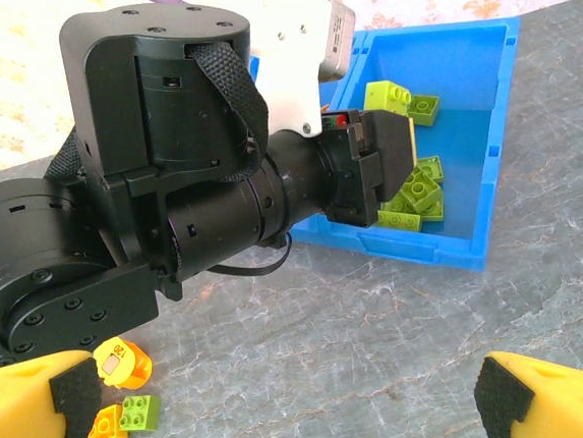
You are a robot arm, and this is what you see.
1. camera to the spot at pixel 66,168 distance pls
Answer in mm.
190
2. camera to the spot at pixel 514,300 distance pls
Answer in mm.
360
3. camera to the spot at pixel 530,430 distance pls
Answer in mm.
75
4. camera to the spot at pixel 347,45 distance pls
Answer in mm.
234
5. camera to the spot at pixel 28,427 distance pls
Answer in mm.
69
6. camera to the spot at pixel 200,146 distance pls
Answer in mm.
160
